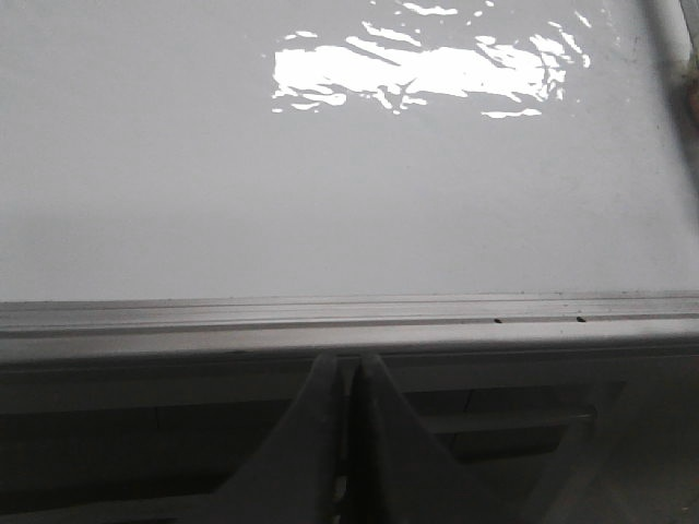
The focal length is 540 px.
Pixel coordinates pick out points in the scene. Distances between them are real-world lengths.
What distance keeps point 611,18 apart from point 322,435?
0.709 ft

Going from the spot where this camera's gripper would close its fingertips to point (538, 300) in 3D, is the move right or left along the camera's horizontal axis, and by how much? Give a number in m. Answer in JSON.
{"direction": "right", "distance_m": 0.069}

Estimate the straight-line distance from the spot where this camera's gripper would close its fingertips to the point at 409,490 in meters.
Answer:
0.050

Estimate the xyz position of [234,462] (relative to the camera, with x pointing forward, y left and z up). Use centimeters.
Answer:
(19.3, 4.1, -7.9)

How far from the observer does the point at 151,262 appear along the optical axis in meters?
0.173

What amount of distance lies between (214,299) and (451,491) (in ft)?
0.399

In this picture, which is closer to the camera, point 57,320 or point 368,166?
point 57,320

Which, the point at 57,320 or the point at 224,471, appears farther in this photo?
the point at 224,471

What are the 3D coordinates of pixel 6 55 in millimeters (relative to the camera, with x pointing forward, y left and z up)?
(175, 111, 60)

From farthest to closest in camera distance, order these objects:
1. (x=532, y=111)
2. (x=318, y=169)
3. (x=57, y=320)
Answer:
(x=532, y=111) > (x=318, y=169) > (x=57, y=320)

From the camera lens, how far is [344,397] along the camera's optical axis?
0.095 meters

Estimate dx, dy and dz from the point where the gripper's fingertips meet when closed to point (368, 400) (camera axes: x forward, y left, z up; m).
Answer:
(-0.023, -0.004, 0.005)

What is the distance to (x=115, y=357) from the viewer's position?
154 mm

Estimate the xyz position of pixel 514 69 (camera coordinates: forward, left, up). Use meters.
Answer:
(0.210, -0.064, 0.066)

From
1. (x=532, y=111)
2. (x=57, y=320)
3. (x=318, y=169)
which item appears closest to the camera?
(x=57, y=320)

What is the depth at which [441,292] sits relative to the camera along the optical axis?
0.624ft

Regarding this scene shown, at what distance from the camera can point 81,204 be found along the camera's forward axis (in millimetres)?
172

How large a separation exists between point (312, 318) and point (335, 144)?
6.2cm

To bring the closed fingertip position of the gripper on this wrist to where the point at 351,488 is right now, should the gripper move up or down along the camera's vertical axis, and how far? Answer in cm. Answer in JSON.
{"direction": "down", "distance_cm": 2.1}

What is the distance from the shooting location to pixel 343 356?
0.555 feet

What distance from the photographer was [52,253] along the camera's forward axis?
0.169 m

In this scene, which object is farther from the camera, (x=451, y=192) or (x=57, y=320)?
(x=451, y=192)

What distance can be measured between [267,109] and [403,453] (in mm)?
139

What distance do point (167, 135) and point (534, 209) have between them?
133mm

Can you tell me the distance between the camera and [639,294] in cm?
20.4

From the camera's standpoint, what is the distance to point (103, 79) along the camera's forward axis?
17.8 cm

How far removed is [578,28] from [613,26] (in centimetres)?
1.6
